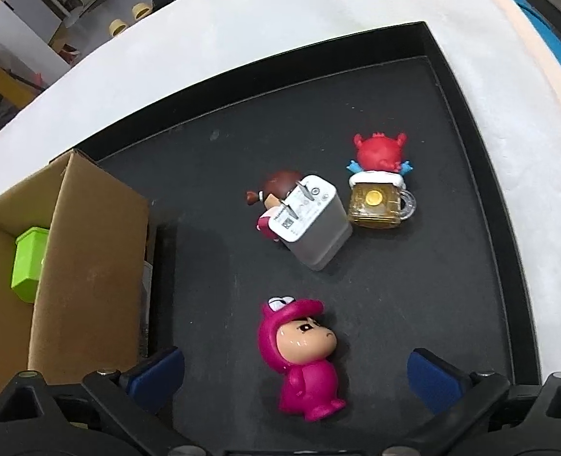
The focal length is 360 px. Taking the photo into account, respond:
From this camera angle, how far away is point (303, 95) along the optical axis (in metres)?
0.273

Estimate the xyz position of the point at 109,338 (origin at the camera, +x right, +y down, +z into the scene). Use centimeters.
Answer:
(-9.9, 6.1, 18.3)

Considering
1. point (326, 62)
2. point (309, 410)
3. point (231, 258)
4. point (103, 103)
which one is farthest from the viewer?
point (103, 103)

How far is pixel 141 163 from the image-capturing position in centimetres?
31.7

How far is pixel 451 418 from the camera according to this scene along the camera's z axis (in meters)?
0.062

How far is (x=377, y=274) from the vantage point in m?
0.194

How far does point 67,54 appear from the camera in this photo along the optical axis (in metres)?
1.643

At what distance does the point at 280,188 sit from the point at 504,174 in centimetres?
13.6

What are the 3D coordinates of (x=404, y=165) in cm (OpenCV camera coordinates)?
(6.9, -3.6, 19.5)

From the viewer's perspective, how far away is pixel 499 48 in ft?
0.727

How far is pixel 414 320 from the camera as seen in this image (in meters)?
0.177

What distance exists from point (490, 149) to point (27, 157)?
1.948 ft

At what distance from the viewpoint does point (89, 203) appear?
0.195 m

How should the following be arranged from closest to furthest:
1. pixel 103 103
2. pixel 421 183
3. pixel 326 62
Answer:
pixel 421 183 < pixel 326 62 < pixel 103 103

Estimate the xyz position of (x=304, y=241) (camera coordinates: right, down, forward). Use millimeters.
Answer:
(12, 7, 178)

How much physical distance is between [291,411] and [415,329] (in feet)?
0.253

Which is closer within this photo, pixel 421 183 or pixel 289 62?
pixel 421 183

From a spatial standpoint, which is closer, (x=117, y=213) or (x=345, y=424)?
(x=345, y=424)

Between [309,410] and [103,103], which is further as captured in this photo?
[103,103]

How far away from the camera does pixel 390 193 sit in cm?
18.9

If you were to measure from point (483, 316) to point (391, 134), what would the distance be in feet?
0.427

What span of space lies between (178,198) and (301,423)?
188mm

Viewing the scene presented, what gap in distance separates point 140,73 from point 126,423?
441 millimetres
